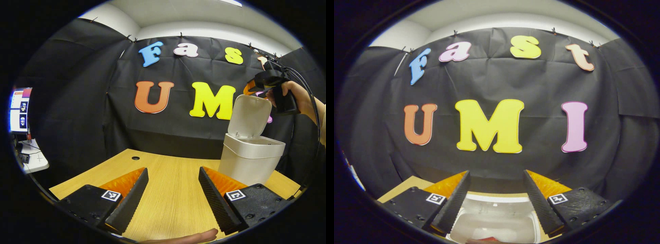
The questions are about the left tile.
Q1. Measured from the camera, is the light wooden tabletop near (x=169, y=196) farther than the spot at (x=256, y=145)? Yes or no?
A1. yes

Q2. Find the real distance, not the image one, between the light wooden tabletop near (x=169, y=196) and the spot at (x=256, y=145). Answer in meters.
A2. 0.332 m

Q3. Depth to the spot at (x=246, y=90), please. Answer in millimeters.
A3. 298 mm

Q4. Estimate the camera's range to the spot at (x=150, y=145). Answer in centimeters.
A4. 74.7 cm

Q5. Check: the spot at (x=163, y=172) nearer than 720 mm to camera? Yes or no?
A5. yes

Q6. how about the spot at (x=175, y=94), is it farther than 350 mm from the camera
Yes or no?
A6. yes

